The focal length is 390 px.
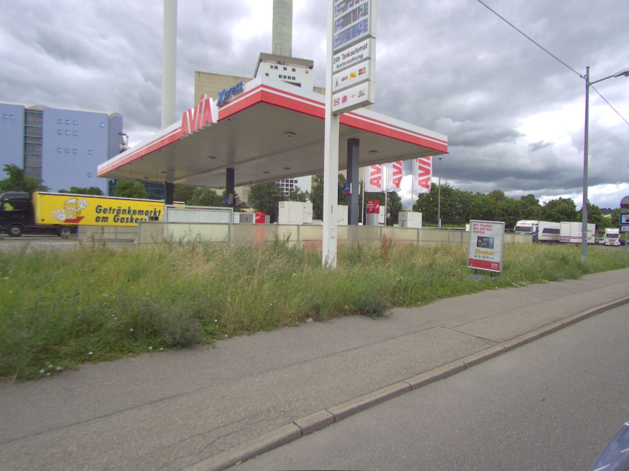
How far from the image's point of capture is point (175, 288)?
18.5 ft

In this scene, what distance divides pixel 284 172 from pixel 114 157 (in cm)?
1094

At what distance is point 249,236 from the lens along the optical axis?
459 inches

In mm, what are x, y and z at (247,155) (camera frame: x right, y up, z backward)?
(-3462, 4033, -20353)

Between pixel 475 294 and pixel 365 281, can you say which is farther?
pixel 475 294

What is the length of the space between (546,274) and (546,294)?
3.23 meters

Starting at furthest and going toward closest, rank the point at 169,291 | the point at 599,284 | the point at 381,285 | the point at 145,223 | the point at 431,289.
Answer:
the point at 599,284 > the point at 145,223 > the point at 431,289 > the point at 381,285 > the point at 169,291

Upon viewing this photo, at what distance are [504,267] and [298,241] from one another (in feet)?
18.6

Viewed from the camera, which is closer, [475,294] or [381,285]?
[381,285]

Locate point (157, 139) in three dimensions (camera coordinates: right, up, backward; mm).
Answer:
(-7560, 4433, -18946)

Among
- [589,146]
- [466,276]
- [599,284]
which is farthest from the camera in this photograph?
[589,146]

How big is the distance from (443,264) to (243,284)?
5262mm

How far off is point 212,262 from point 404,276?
3640 mm

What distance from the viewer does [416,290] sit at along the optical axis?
7.79 metres

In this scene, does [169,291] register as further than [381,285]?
No

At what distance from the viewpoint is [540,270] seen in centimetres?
1132

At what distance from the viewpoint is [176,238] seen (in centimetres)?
1063

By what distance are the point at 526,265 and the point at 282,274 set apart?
8001 mm

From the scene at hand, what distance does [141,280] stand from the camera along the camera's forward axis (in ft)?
19.9

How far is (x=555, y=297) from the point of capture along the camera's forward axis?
27.7 feet

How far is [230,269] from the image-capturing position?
6.46 metres

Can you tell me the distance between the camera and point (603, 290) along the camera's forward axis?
969 cm

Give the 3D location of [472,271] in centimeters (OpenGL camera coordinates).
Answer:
(444, -97, -1087)
